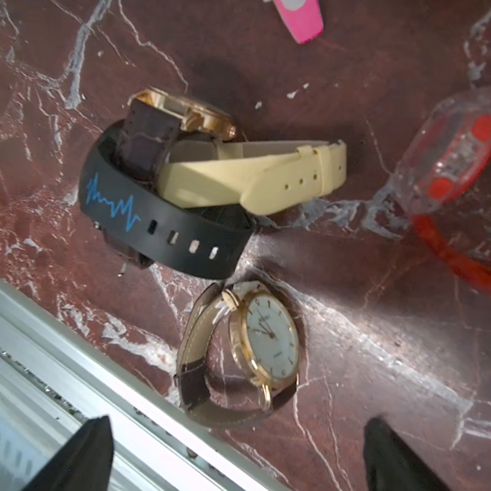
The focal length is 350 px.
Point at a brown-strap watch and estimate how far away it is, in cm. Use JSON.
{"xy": [265, 347], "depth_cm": 14.3}
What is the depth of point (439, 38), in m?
0.128
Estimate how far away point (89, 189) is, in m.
0.124
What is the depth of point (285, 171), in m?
0.116
